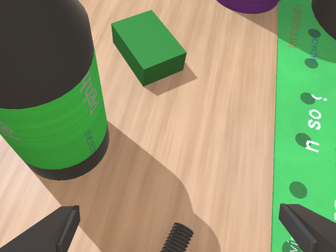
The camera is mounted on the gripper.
The photo places the block located at (x=148, y=47) at a depth of seventeen centimetres.
The distance between the camera and the bottle located at (x=29, y=77) comes out to eight centimetres.
The photo places the spot at pixel (x=282, y=3) at a depth of twenty-three centimetres.
From the viewpoint of this photo, the spot at pixel (x=196, y=44) is twenty centimetres away.
